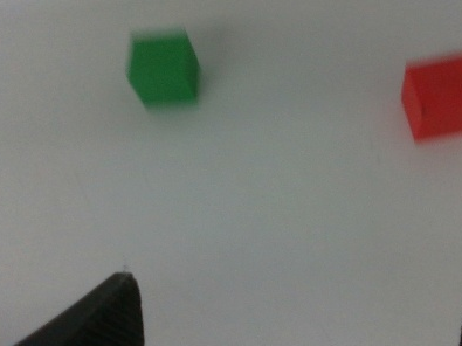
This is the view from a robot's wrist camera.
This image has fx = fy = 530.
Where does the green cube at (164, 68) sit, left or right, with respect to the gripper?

Left.

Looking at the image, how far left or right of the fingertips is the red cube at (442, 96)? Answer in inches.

Right 5.2 in.

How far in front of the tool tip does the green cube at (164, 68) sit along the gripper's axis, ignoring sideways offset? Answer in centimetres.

~38.6 cm.

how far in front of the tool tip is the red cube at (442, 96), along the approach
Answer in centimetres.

~32.6 cm.

